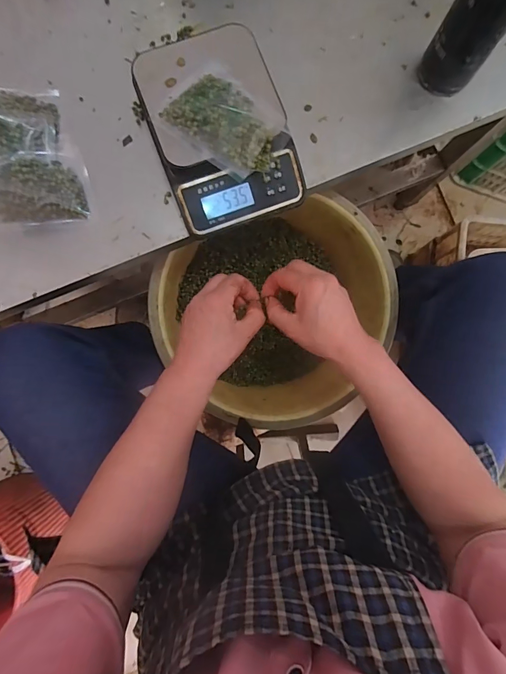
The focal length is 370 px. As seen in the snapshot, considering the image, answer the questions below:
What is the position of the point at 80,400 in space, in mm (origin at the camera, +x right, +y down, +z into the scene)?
(-192, 70, 407)

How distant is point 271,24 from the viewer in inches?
19.20

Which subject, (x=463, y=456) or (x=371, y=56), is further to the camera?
(x=371, y=56)

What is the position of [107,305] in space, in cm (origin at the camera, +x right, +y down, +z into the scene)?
(-27.4, -5.9, 69.0)

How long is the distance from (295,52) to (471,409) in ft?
1.635

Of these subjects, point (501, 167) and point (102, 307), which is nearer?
point (102, 307)

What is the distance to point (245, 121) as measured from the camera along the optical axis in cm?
39.3

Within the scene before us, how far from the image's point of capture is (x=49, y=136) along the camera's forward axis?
0.448 m

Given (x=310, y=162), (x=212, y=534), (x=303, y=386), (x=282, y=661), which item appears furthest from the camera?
(x=303, y=386)

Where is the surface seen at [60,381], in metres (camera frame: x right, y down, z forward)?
(-0.210, 0.048, 0.399)

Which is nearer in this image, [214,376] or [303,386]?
[214,376]

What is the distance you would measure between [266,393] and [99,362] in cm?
30.1

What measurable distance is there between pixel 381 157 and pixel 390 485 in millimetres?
405

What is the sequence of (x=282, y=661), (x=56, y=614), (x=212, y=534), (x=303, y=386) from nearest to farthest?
(x=282, y=661)
(x=56, y=614)
(x=212, y=534)
(x=303, y=386)

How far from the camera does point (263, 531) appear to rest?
1.193 feet

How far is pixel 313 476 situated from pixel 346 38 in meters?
0.559

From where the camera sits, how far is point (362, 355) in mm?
359

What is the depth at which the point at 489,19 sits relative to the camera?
37.9 centimetres

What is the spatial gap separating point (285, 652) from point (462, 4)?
1.957 feet

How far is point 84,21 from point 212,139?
0.932 feet

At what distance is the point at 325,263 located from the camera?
2.195 ft

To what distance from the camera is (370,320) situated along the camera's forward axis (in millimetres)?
603

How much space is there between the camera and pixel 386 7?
0.492 meters
